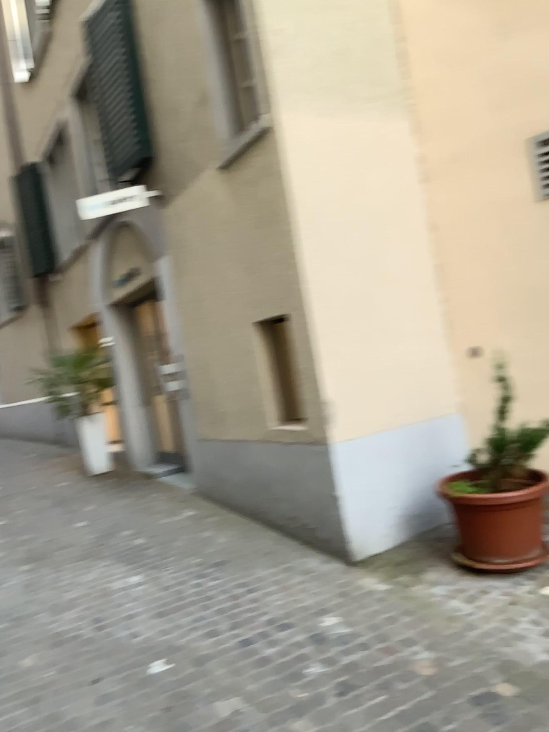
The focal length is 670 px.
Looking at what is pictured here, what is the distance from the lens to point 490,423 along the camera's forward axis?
4266 millimetres

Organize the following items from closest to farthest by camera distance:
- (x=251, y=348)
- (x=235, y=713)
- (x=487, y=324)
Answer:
(x=235, y=713) < (x=487, y=324) < (x=251, y=348)

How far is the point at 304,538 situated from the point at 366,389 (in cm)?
110

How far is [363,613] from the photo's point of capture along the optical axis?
3.28 m

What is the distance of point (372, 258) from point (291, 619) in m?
2.23

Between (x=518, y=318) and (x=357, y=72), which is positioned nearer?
(x=518, y=318)

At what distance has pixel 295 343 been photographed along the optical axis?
4.19m

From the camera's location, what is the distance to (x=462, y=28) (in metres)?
4.08

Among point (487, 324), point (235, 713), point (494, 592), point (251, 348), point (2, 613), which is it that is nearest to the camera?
point (235, 713)

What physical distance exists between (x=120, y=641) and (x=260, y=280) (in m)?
2.30

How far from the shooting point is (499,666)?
270cm

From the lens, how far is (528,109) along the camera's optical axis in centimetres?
382

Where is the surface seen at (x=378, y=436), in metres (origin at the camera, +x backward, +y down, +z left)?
(-4.16, 0.44, -0.65)

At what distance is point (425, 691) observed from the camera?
259 centimetres

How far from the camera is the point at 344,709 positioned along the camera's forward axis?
8.30 feet

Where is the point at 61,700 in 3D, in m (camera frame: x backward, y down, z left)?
(-2.84, 1.42, 0.91)

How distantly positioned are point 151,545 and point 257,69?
127 inches

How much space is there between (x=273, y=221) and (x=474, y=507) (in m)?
2.05

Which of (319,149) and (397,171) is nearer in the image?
(319,149)

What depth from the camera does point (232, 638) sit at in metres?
3.19

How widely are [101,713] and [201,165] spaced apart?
3631mm

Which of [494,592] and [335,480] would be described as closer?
[494,592]

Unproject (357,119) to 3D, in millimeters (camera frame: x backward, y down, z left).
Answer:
(-4306, -1589, -531)
